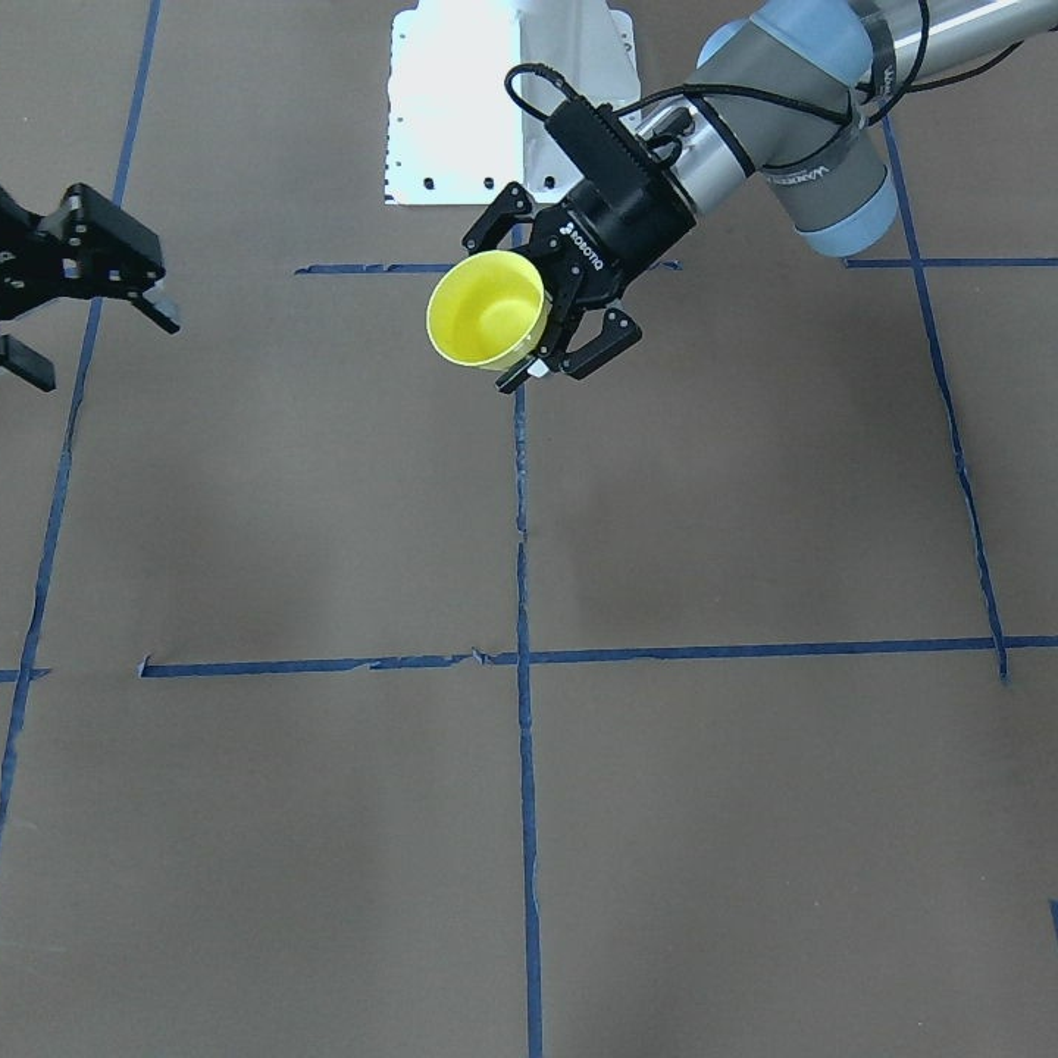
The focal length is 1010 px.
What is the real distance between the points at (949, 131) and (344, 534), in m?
0.775
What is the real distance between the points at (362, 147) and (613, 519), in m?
0.489
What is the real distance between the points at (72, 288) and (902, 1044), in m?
0.733
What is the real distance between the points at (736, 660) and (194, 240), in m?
0.661
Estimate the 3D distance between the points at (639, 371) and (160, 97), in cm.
59.2
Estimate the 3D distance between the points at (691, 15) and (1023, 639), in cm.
77.1
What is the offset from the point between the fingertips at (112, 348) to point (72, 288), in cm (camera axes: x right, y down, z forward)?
1.3, -2.0, -7.3
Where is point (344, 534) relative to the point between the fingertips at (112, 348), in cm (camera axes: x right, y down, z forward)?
8.6, 11.5, 23.9
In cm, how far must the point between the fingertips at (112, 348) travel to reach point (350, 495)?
28.1
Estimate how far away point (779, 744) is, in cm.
81.2
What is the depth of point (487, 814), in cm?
78.1
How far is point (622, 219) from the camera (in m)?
0.666
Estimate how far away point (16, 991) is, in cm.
72.2
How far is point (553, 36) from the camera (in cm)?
94.4
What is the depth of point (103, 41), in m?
1.089
